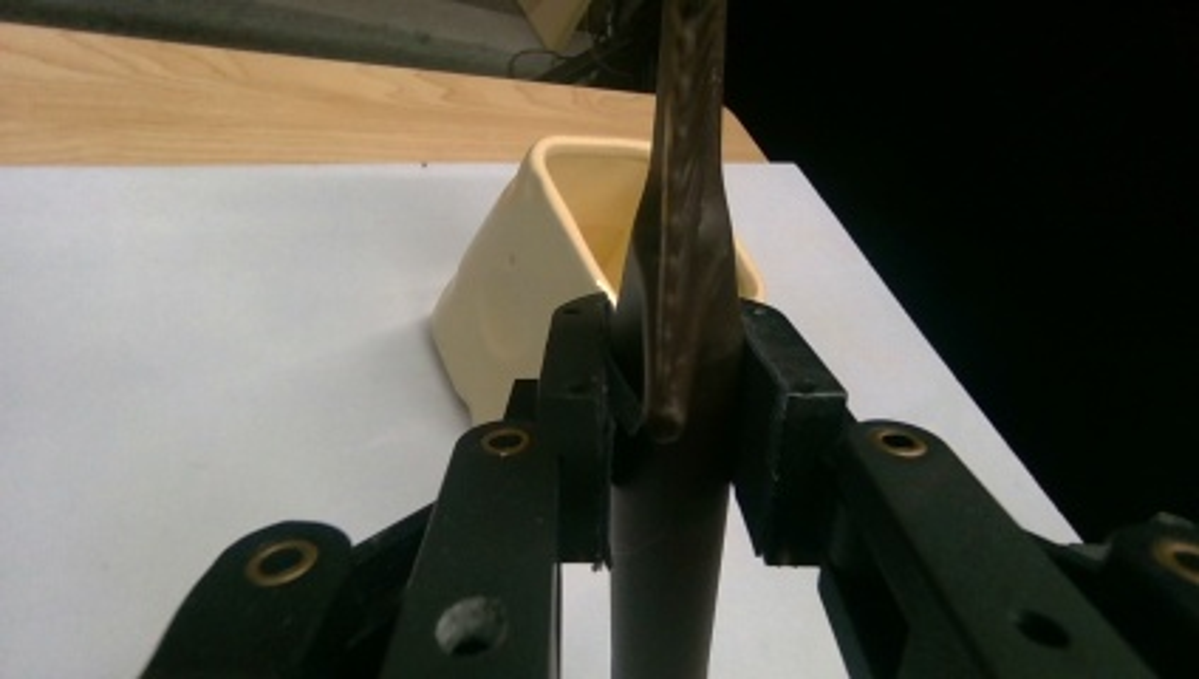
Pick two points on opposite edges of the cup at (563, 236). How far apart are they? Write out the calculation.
True size ~ 12.2 cm
Opposite edges: (464, 402), (621, 140)
Apparent size = sqrt((621 - 464)**2 + (402 - 140)**2) = 305 px
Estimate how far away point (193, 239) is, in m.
0.244
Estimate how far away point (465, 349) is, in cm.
24.7
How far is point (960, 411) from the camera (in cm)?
49.9
